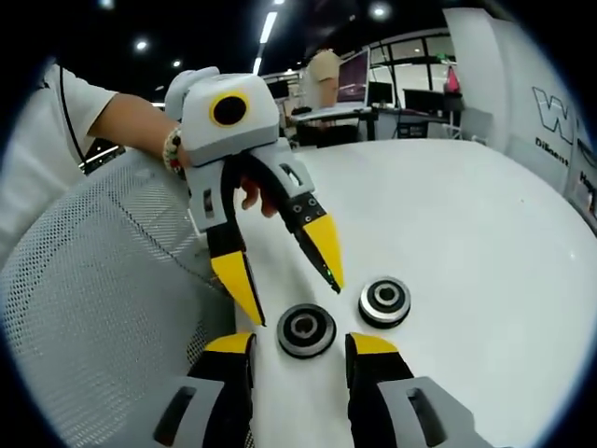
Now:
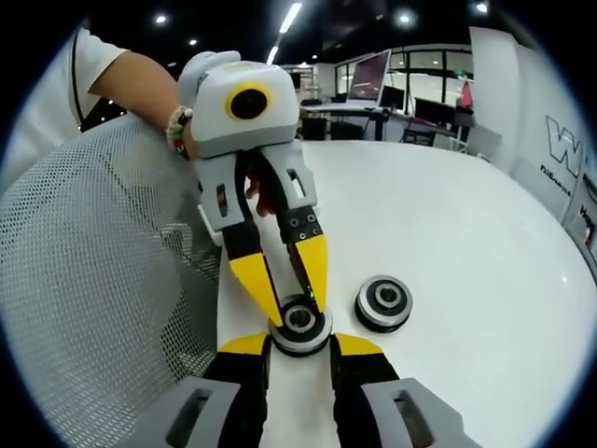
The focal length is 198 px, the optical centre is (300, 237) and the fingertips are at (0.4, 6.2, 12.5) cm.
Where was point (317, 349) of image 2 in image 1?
[324, 349]
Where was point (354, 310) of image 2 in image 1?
[358, 311]
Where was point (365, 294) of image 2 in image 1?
[366, 295]
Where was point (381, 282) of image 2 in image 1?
[379, 283]
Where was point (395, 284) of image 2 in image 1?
[392, 283]
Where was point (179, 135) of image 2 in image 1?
[175, 155]
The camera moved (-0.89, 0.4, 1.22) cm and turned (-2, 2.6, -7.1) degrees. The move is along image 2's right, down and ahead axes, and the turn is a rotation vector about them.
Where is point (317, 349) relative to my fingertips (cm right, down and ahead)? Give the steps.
Match in image 1: (324, 349)
Lens distortion: noticeable, but triangulation still works here
Without the rotation = (324, 349) rotated by (2, -2.6, 7.1) degrees = (301, 341)
Parallax in x = 301 - 317 = -16 px
Pixels from centre = 301 - 300 = 1 px
Depth = (focal length · move right - pixels from centre · move ahead) / parallax = (198 · (-0.89) - 1 · 1.22) / (-16) = (-176.22 - 1.22) / (-16) = -177.44 / (-16) = 11.1 cm
Right of the camera ≈ 1.0 cm
Down from the camera ≈ 7.1 cm
From the fingertips = (right, down, depth) - fingertips = (1.0, 7.1, 11.1) - (0.4, 6.2, 12.5) = (0.6, 0.9, -1.4) cm
Between the fingers? yes
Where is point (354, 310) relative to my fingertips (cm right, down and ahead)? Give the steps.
Match in image 1: (358, 311)
Lens distortion: small
Without the rotation = (358, 311) rotated by (2, -2.6, 7.1) degrees = (339, 308)
Parallax in x = 339 - 354 = -15 px
Pixels from centre = 339 - 300 = 39 px
Depth = (focal length · move right - pixels from centre · move ahead) / parallax = (198 · (-0.89) - 39 · 1.22) / (-15) = (-176.22 - 47.58) / (-15) = -223.8 / (-15) = 14.9 cm
Right of the camera ≈ 4.3 cm
Down from the camera ≈ 5.9 cm
From the fingertips = (right, down, depth) - fingertips = (4.3, 5.9, 14.9) - (0.4, 6.2, 12.5) = (3.9, -0.3, 2.4) cm
Between the fingers? no
